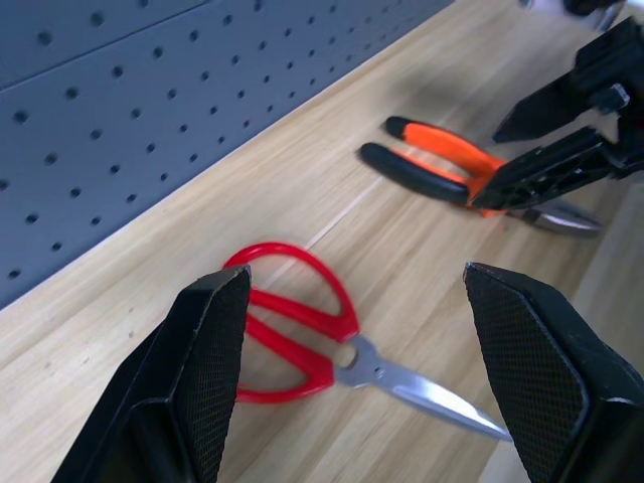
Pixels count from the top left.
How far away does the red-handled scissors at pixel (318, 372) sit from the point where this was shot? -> The red-handled scissors at pixel (318, 372) sits about 19.7 cm away.
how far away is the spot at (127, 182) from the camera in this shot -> I'd say 25.2 cm.
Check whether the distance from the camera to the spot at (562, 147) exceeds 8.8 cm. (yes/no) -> Yes.
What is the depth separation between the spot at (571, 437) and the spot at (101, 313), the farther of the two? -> My estimate is 15.9 cm.
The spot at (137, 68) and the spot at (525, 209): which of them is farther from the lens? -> That's the spot at (525, 209).
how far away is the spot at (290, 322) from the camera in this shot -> The spot at (290, 322) sits about 21.7 cm away.
